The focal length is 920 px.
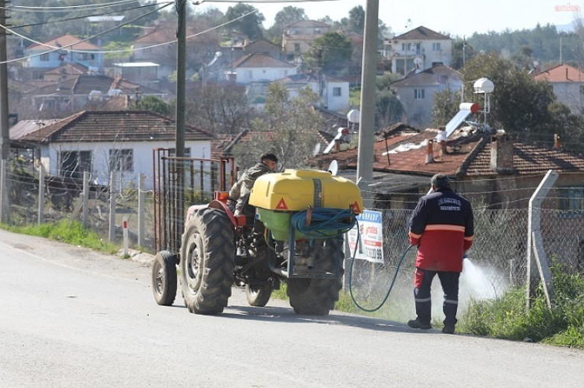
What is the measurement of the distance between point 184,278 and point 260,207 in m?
1.88

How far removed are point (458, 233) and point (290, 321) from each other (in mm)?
2299

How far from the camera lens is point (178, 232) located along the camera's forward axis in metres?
18.2

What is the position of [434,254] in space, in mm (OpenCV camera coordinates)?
(1563, 665, 10176)

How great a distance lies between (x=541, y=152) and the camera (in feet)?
112

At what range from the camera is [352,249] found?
13685 millimetres

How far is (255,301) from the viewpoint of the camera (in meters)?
12.8

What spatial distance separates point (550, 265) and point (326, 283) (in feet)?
9.19

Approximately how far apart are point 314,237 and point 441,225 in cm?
146

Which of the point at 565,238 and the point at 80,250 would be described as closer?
the point at 565,238

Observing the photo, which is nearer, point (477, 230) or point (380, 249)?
point (380, 249)

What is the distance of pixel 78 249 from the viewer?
2207cm

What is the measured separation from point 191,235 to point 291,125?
43.1 meters

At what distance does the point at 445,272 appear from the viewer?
10240 millimetres

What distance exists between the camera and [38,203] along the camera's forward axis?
2765 cm

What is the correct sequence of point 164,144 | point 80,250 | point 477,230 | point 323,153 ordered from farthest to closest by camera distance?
1. point 164,144
2. point 323,153
3. point 80,250
4. point 477,230

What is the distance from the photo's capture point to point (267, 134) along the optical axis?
50631mm

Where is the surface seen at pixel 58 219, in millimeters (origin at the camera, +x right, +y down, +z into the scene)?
(-6966, 746, 27451)

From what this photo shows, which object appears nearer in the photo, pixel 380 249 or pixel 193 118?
pixel 380 249

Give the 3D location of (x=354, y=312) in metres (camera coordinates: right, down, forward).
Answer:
(0.86, 1.63, 12.67)

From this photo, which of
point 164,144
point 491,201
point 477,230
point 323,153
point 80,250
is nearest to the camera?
point 477,230

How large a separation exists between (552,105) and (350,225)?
42.3 m

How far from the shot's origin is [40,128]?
5241cm
